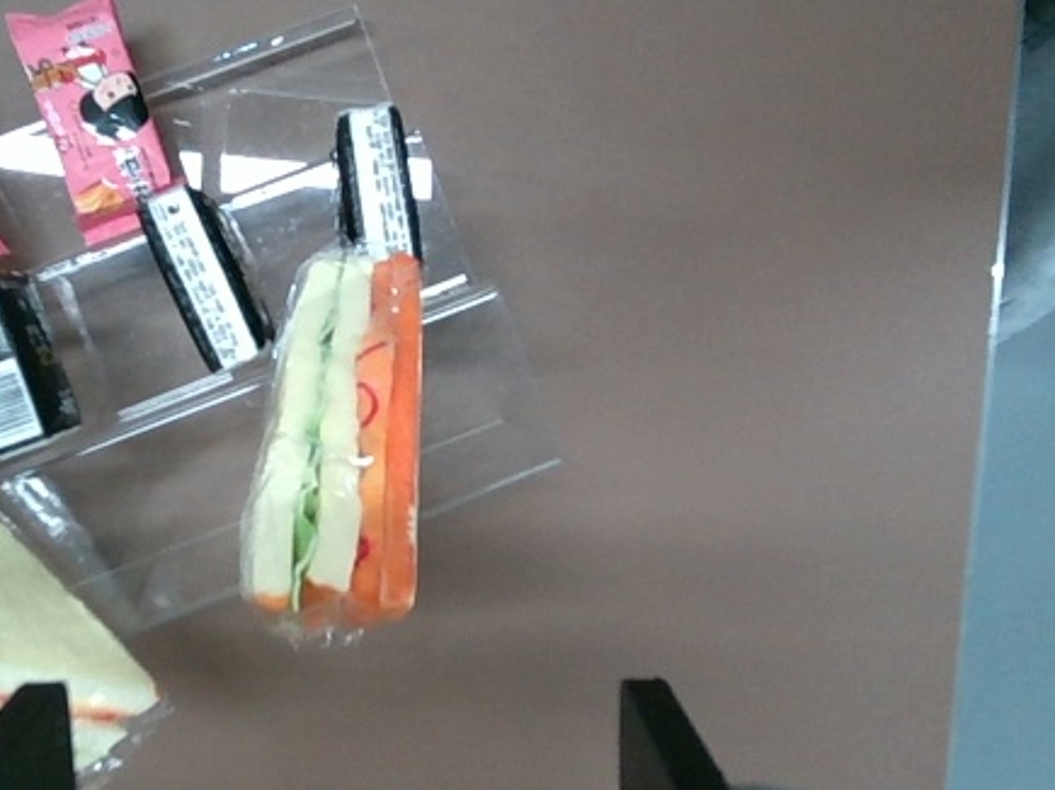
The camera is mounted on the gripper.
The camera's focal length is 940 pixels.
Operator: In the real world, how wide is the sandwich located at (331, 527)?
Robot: 5.0 cm
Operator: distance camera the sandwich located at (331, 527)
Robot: 27.8 cm
